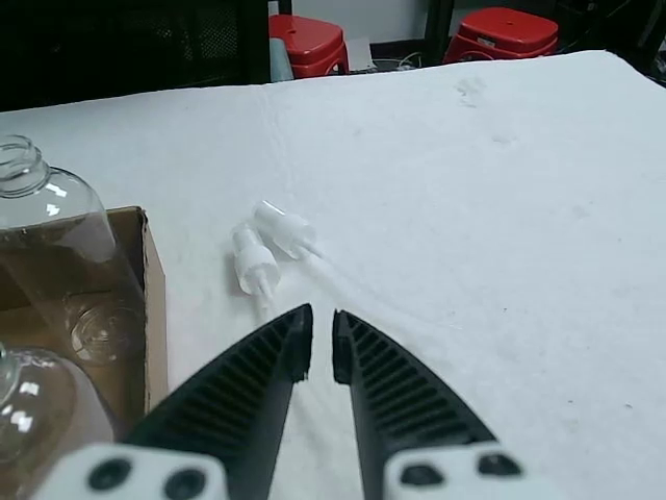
What's the length of the vector from the point at <26, 84> to the point at <363, 263>?
A: 41.7 cm
B: 23.6 cm
A
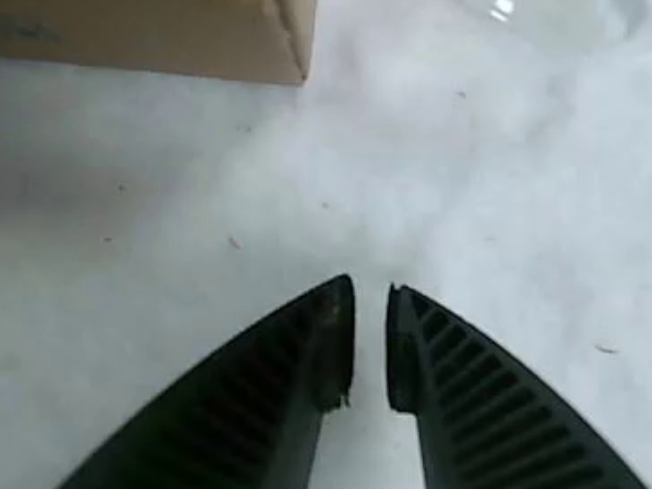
What's the length of the vector from the point at <411, 104> to the point at <470, 364>?
A: 19.5 cm
B: 35.6 cm
C: 5.9 cm
D: 10.7 cm
C
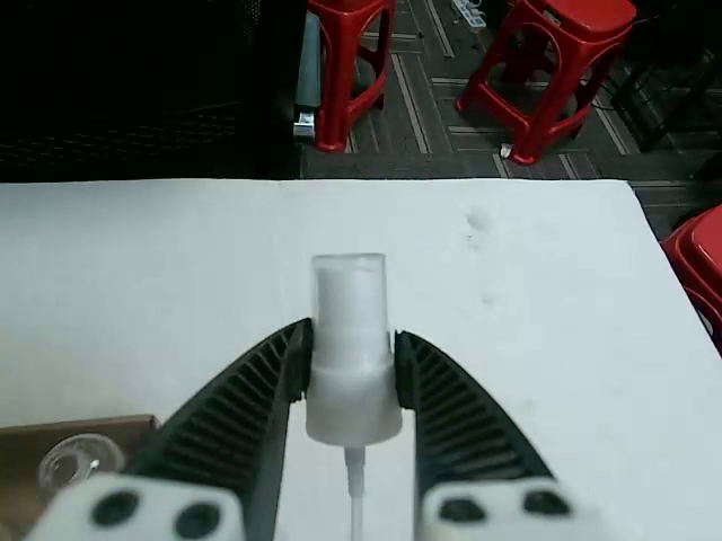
What's the length of the vector from the point at <686, 123> to the point at <438, 294>?
A: 190.8 cm
B: 314.8 cm
A
